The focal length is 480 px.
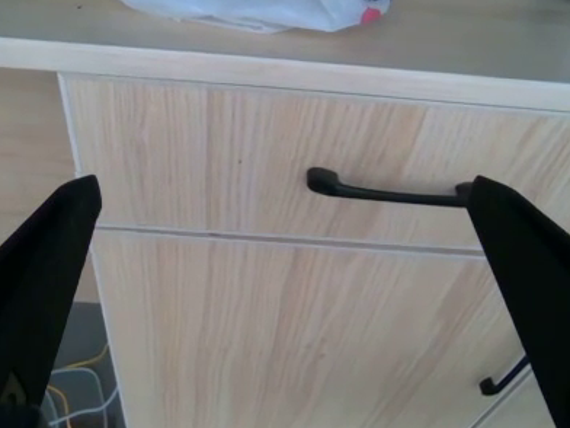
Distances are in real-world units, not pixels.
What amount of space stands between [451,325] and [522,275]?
379 mm

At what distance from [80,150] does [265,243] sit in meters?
0.148

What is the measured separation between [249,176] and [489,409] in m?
0.468

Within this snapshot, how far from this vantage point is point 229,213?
34.1 cm

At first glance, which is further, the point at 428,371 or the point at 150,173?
the point at 428,371

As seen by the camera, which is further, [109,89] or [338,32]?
[338,32]

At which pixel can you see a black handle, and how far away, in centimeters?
(386, 192), 32.1 centimeters

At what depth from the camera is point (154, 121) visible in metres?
0.283

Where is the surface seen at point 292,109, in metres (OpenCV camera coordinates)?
(0.004, -0.061, 0.283)

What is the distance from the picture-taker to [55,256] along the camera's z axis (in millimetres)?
93

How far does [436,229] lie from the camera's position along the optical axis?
1.195 feet

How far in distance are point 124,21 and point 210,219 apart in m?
0.143

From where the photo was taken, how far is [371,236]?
0.366 m

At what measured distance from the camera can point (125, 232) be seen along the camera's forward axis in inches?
13.81

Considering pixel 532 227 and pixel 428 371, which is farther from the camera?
pixel 428 371

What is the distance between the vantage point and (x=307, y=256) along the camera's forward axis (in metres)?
0.379

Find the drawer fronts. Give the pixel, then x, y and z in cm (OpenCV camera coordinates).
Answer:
(226, 156), at (-3.8, -3.7, 30.5)

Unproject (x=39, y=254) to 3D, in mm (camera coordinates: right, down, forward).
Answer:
(-48, 8, 89)

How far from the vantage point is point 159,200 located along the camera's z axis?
0.329m
